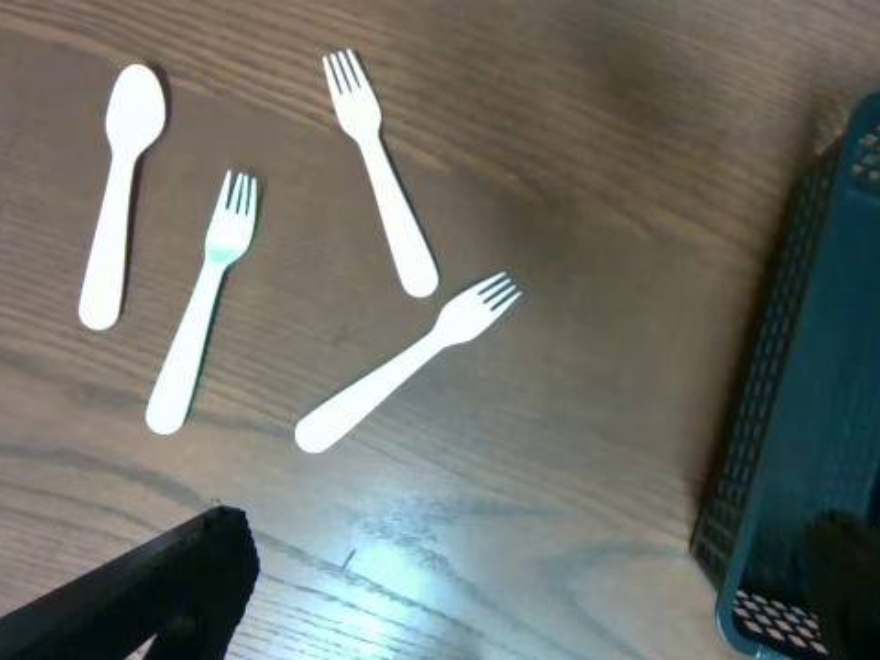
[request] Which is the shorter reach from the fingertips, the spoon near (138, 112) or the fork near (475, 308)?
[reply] the fork
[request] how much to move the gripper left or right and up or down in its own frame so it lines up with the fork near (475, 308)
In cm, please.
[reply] 2.9 cm to the left; 7.7 cm down
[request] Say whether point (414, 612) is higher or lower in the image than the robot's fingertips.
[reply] lower
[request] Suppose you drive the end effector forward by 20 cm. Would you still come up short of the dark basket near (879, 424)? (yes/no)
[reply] yes
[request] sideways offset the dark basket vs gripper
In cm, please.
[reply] 22.9 cm to the right
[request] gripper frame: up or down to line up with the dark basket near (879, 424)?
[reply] down
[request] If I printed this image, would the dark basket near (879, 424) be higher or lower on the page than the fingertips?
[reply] higher
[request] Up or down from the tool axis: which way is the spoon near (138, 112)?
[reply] up
